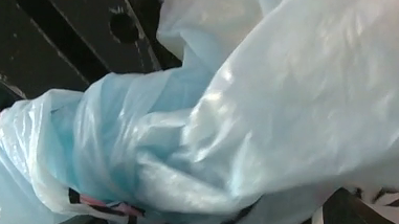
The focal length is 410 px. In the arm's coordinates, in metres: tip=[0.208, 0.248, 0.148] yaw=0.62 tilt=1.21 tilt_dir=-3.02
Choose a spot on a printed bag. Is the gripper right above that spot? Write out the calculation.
Printed bag: at (323, 79)
Going straight down, the gripper lands at: (232, 190)
Gap right in the picture ~ 0.043 m
Gap up in the picture ~ 0.052 m
Picture right, in the arm's axes = (cos(yaw), sin(yaw)) = (cos(0.62), sin(0.62)) = (0.814, 0.581)
Picture up, in the arm's axes = (-sin(yaw), cos(yaw)) = (-0.581, 0.814)
Move = gap right * picture right + gap up * picture up = 0.043 * (0.814, 0.581) + 0.052 * (-0.581, 0.814) = (0.005, 0.067) m
New position = tip + move = (0.208, 0.248) + (0.005, 0.067) = (0.213, 0.315) m
Distance to move = sqrt(0.005**2 + 0.067**2) = 0.067 m
Lined up (within 0.02 m)? 0.067 >= 0.02, so no
